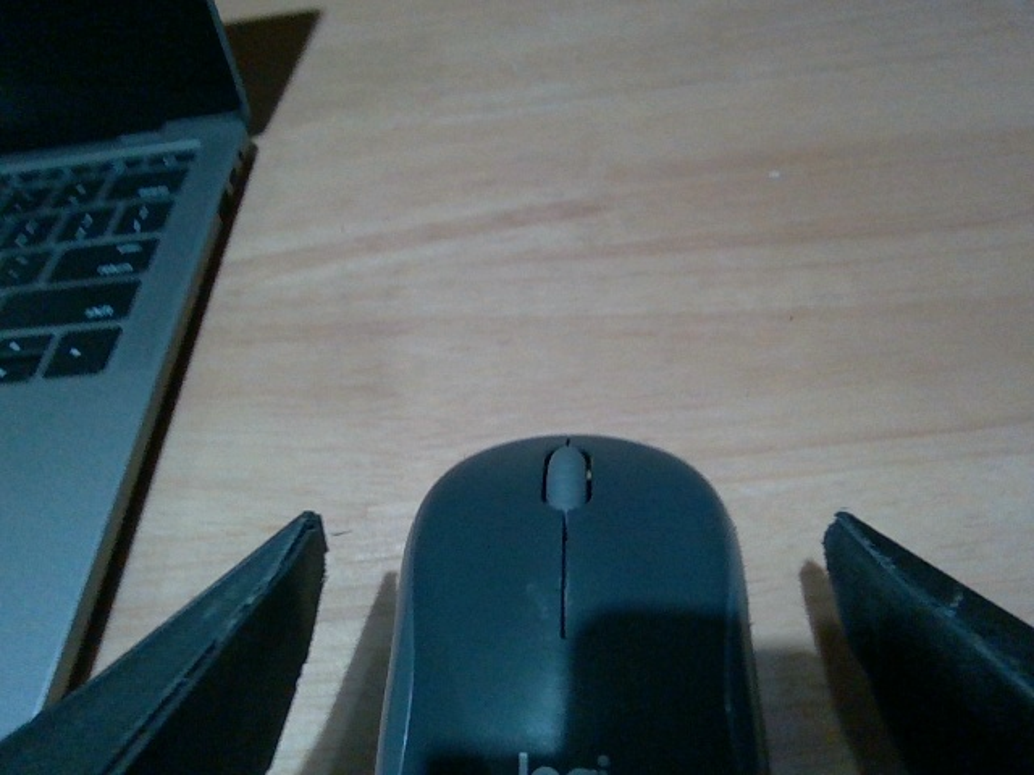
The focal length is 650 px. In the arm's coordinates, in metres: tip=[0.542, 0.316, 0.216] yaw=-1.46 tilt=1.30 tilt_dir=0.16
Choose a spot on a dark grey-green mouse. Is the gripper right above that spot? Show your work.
Dark grey-green mouse: at (566, 614)
Spot straight below the gripper: (568, 539)
Offset right in the image ≈ -0.001 m
Offset up in the image ≈ -0.015 m
Image right, in the arm's axes = (cos(yaw), sin(yaw)) = (cos(-1.46), sin(-1.46)) = (0.111, -0.994)
Image up, in the arm's axes = (-sin(yaw), cos(yaw)) = (0.994, 0.111)
Move = offset right × image right + offset up × image up = -0.001 × (0.111, -0.994) + (-0.015) × (0.994, 0.111) = (-0.015, -0.001) m
Goal = tip + move = (0.542, 0.316) + (-0.015, -0.001) = (0.527, 0.315) m
Length of the move = √((-0.015)² + (-0.001)²) = 0.015 m
Lined up (within 0.02 m)? 0.015 < 0.02, so yes
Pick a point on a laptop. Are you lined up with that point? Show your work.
Laptop: at (89, 339)
Spot straight below the gripper: (568, 539)
Offset right in the image ≈ -0.120 m
Offset up in the image ≈ 0.070 m
Image right, in the arm's axes = (cos(yaw), sin(yaw)) = (cos(-1.46), sin(-1.46)) = (0.111, -0.994)
Image up, in the arm's axes = (-sin(yaw), cos(yaw)) = (0.994, 0.111)
Move = offset right × image right + offset up × image up = -0.120 × (0.111, -0.994) + 0.070 × (0.994, 0.111) = (0.056, 0.127) m
Goal = tip + move = (0.542, 0.316) + (0.056, 0.127) = (0.598, 0.443) m
Length of the move = √(0.056² + 0.127²) = 0.139 m
Lined up (within 0.02 m)? 0.139 ≥ 0.02, so no
